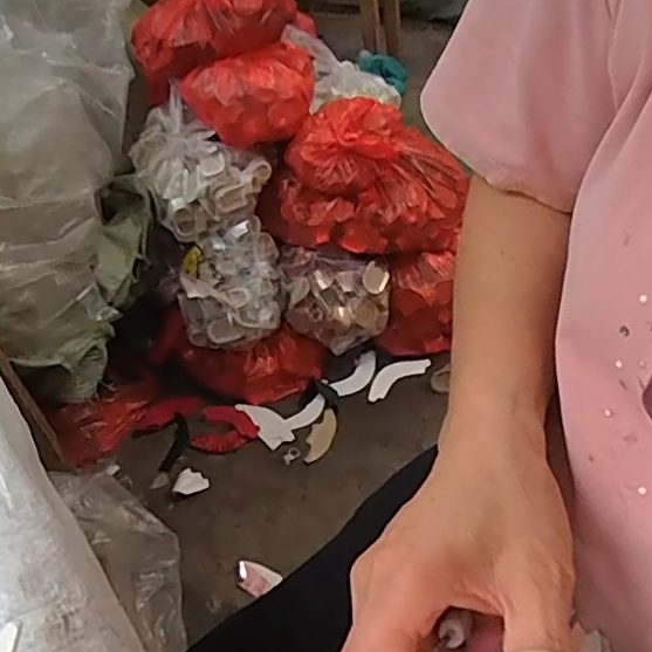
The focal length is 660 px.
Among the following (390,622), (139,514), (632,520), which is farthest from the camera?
(139,514)

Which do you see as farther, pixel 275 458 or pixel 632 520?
pixel 275 458

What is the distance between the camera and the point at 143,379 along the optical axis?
119.6cm

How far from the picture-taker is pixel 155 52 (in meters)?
1.085

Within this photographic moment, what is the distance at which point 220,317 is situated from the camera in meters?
1.097

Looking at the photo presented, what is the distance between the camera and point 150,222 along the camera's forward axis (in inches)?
43.08

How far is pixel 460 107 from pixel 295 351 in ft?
2.870

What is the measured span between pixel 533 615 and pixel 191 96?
1.035 metres

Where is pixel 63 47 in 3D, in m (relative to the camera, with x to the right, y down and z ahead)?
(-0.439, -0.467, 1.093)

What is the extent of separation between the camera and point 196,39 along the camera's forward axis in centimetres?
104.0

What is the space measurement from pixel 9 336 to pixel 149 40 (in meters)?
0.539

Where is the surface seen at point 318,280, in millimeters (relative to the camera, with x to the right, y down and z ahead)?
(-12, -78, 1125)

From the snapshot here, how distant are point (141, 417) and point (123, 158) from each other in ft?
1.479

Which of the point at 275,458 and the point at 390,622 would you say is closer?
the point at 390,622

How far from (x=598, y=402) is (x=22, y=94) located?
880mm

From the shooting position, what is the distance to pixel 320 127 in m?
1.078

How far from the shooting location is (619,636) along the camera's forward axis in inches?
9.85

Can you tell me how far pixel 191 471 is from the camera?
3.580ft

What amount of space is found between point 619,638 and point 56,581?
0.232 meters

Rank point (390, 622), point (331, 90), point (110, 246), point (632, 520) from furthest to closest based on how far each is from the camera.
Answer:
point (331, 90) → point (110, 246) → point (632, 520) → point (390, 622)

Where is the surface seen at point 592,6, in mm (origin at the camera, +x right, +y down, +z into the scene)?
(98, -117, 234)

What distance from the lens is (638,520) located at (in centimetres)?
24.1

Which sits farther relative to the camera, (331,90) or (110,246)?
(331,90)
